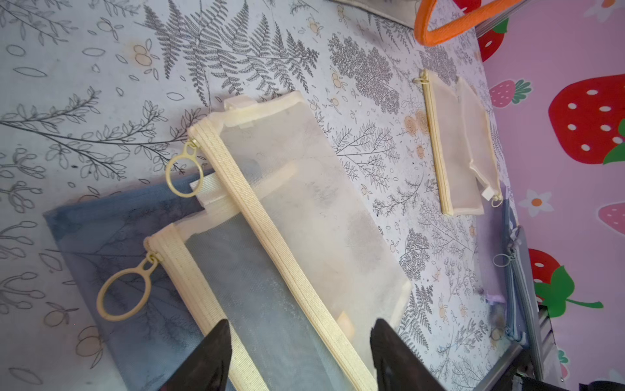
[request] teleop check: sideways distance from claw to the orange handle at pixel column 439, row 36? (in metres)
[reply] Right: 0.151 m
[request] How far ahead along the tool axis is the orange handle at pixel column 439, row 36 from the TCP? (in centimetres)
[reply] 23.5 cm
